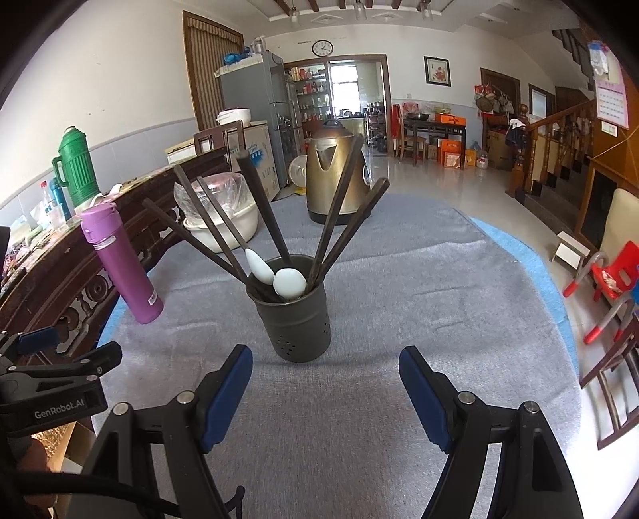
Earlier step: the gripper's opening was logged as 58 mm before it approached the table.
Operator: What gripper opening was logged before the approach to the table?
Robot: The logged gripper opening was 58 mm.
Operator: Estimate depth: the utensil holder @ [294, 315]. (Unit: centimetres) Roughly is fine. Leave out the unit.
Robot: 21
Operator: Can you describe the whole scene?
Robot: Black gripper jaws with blue pads reach over a cloth-covered table where a dark grey cup holds chopsticks and white-ended utensils. A gold-coloured kettle, a white bowl and a purple bottle are nearby. Behind them are a grey refrigerator, a wall clock, a wooden staircase and a small red chair.
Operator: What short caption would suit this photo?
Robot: Robot grippers facing a cup of utensils
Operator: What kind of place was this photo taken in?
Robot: It was taken inside a home, in a large living area with a staircase and an open doorway to another room.
